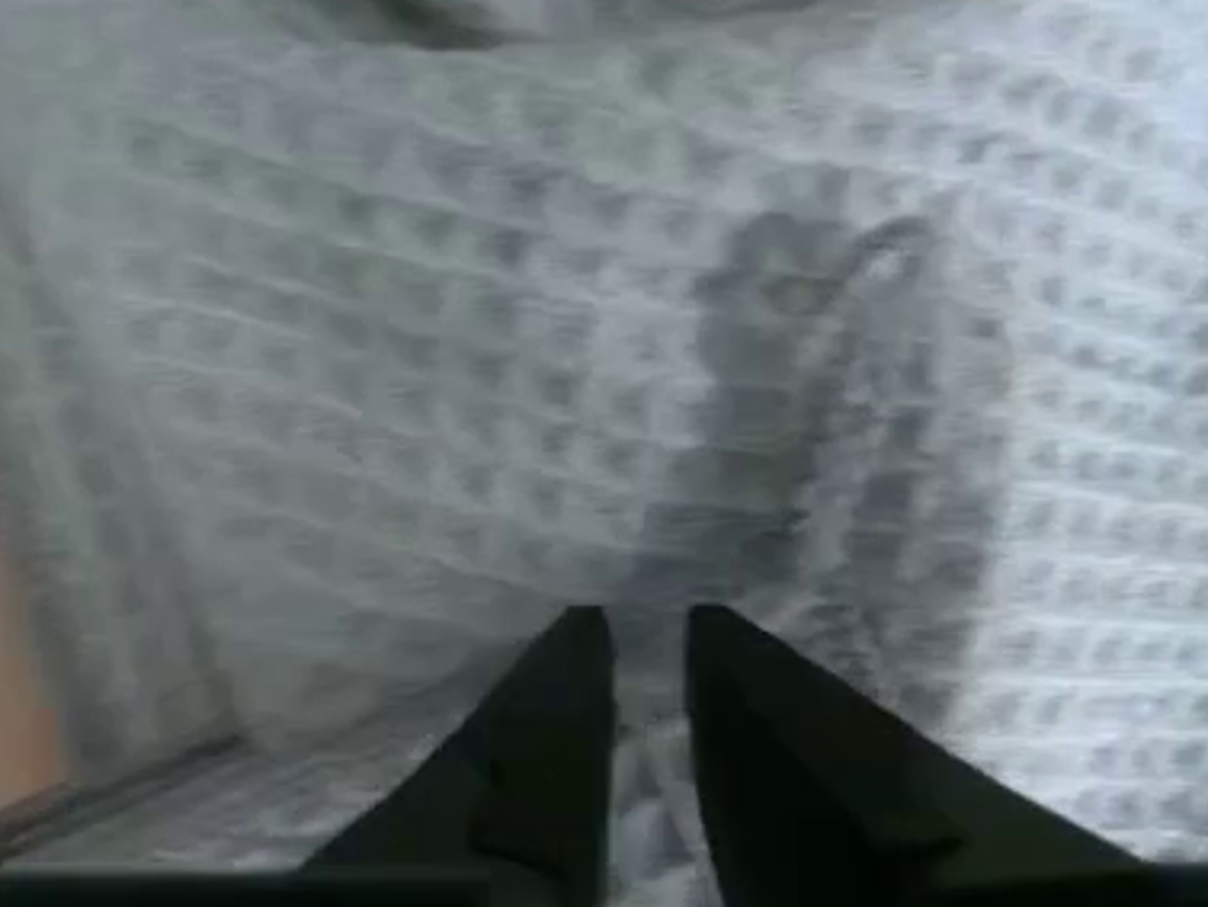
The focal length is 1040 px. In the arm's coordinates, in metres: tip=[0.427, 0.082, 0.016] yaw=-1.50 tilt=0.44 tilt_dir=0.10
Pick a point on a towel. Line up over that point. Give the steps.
Towel: pixel (639, 546)
Where the gripper would land: (631, 628)
Offset right in the picture ~ 0.001 m
Offset up in the picture ~ 0.011 m
Picture right, in the arm's axes = (cos(yaw), sin(yaw)) = (cos(-1.50), sin(-1.50)) = (0.071, -0.997)
Picture up, in the arm's axes = (-sin(yaw), cos(yaw)) = (0.997, 0.071)
Move = offset right * picture right + offset up * picture up = 0.001 * (0.071, -0.997) + 0.011 * (0.997, 0.071) = (0.011, 0.000) m
Target = tip + move = (0.427, 0.082) + (0.011, 0.000) = (0.438, 0.082) m
Distance to move = sqrt(0.011**2 + 0.000**2) = 0.011 m
Lined up before the move (within 0.02 m)? 0.011 < 0.02, so yes
